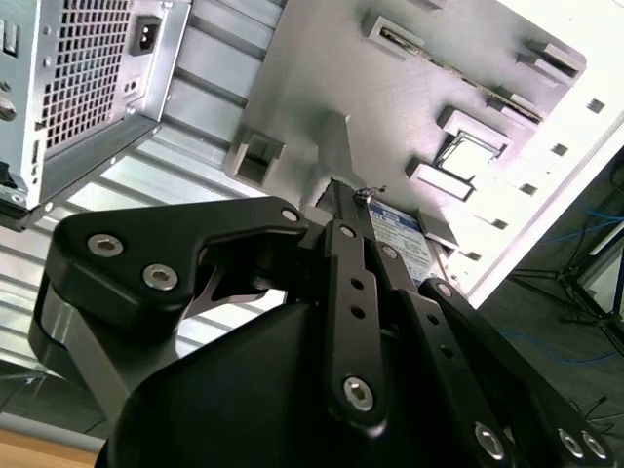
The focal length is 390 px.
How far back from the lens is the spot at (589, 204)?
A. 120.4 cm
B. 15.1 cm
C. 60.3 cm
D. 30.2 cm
A
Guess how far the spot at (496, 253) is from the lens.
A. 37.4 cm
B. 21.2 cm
A
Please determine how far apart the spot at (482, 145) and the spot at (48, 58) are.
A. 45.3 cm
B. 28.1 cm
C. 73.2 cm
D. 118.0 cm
B
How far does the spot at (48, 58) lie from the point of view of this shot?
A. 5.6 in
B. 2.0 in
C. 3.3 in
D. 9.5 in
A
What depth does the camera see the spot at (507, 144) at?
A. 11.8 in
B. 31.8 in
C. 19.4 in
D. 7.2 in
A
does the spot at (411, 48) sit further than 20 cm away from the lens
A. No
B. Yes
B
